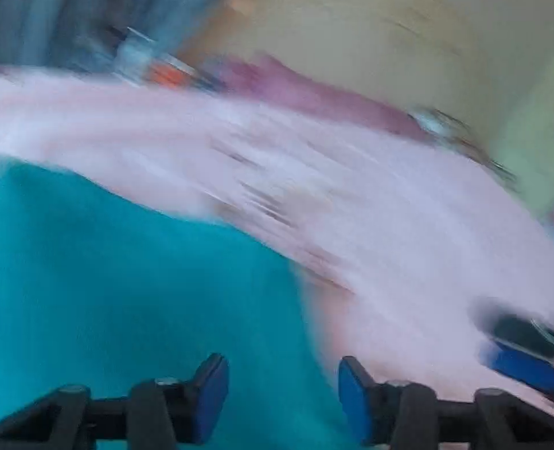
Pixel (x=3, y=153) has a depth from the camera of 33.3 centimeters.
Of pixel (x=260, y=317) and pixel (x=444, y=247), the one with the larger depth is pixel (x=444, y=247).
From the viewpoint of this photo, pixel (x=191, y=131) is 48.9 centimeters away.
